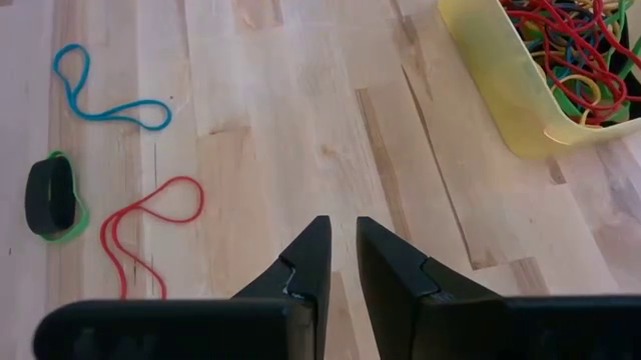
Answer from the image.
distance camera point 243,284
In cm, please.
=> about 22.1 cm
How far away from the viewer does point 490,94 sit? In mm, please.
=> about 246 mm
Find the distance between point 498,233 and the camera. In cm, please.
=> about 22.5 cm
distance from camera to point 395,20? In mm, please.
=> about 286 mm
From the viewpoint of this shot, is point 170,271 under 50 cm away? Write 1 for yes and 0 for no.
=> 1
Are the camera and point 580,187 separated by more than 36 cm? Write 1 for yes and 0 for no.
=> 0
